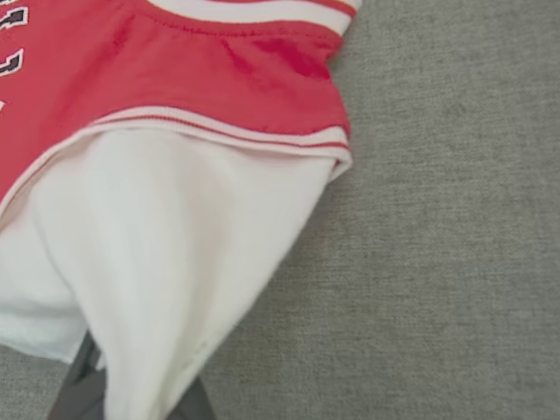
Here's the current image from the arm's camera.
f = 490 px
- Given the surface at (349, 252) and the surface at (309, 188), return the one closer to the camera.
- The surface at (309, 188).
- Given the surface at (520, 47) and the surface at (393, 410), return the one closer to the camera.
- The surface at (393, 410).
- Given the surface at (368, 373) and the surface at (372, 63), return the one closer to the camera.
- The surface at (368, 373).
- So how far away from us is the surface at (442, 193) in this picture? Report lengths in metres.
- 0.174 m.
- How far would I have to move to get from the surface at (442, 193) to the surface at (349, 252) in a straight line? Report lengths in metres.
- 0.034 m.
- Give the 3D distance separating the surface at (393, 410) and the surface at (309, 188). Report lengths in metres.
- 0.071 m.
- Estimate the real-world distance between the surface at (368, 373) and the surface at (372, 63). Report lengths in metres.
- 0.109 m.
